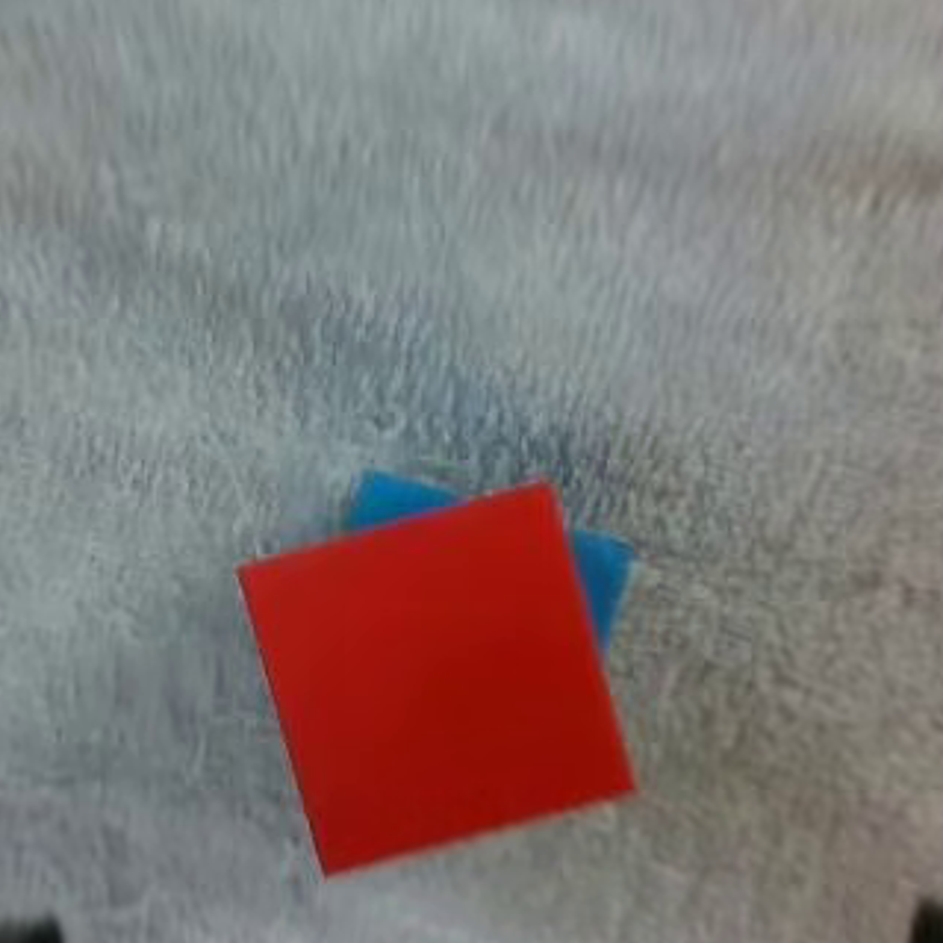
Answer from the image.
Query: How wide is the red cube @ 428,655, for grasping purposes?
(1) 0.7 cm
(2) 3.9 cm
(3) 2.2 cm
(4) 1.3 cm
Result: (2)
Query: What's the z-distance of the red cube @ 428,655 from the camera?
(1) 21.8 cm
(2) 40.8 cm
(3) 76.2 cm
Result: (1)
